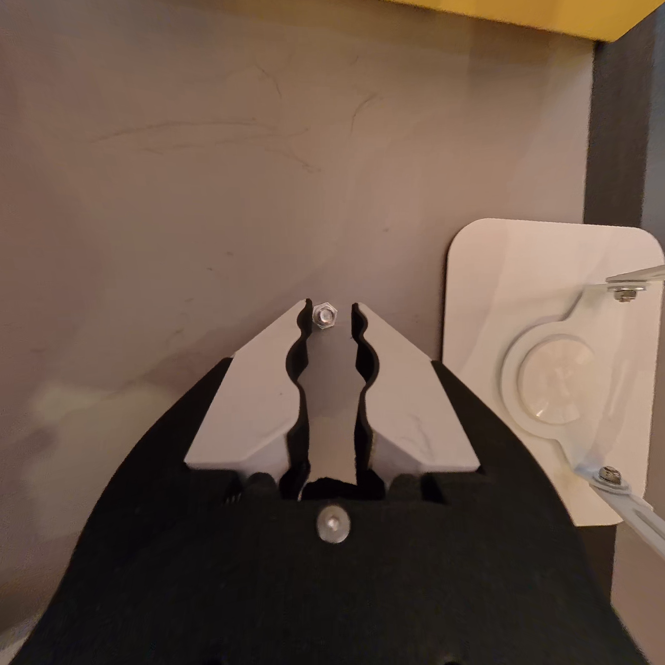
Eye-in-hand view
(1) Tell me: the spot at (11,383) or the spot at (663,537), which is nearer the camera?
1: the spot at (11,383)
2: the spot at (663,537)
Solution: 2
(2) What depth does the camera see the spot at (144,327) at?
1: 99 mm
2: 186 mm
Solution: 2
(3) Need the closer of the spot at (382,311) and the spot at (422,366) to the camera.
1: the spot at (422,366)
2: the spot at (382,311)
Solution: 1
